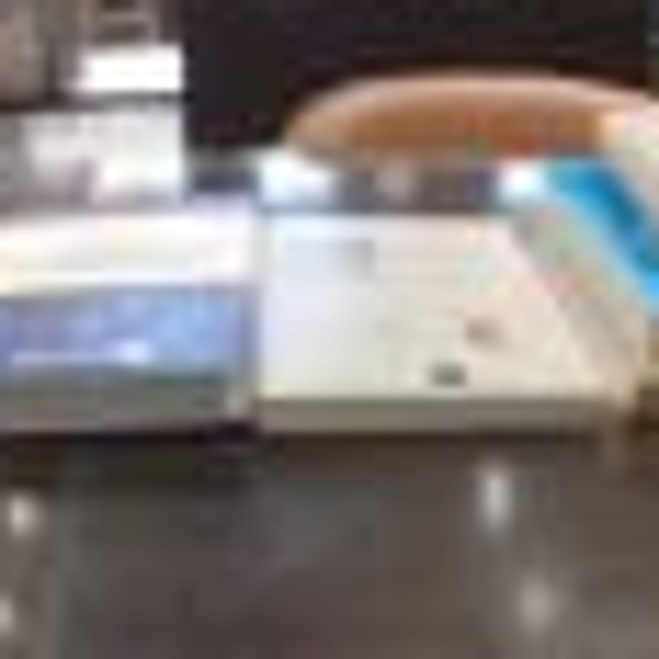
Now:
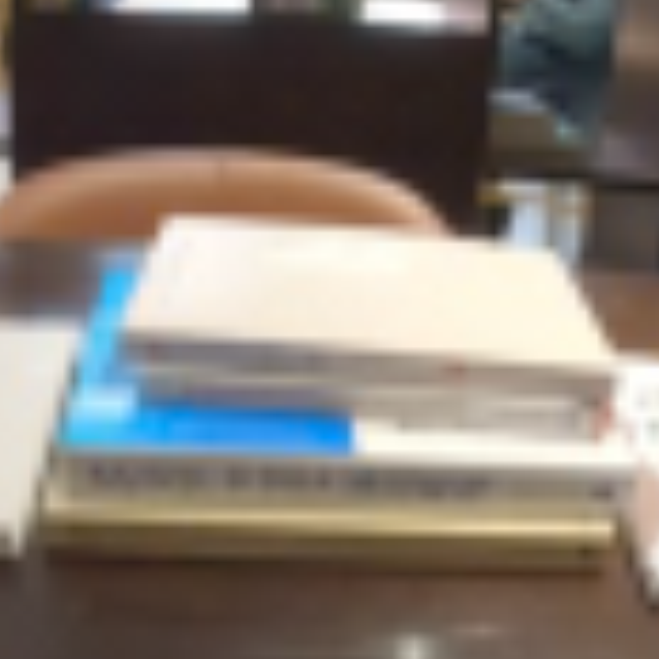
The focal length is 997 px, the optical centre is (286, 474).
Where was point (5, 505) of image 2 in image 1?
[587, 372]
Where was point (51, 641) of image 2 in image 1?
out of view
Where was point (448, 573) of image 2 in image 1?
out of view
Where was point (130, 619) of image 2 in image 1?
out of view
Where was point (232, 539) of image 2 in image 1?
out of view
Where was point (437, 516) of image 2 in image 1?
out of view
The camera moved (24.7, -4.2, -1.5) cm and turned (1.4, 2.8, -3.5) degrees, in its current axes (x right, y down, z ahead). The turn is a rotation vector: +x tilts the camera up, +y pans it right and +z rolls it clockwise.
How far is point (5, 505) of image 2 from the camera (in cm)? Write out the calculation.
In image 1: (587, 372)
Lens distortion: too large to triangulate
Estimated depth ≈ 45.6 cm
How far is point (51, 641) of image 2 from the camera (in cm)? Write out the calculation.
In image 1: out of view, so can't triangulate
Estimated depth ≈ 40.7 cm
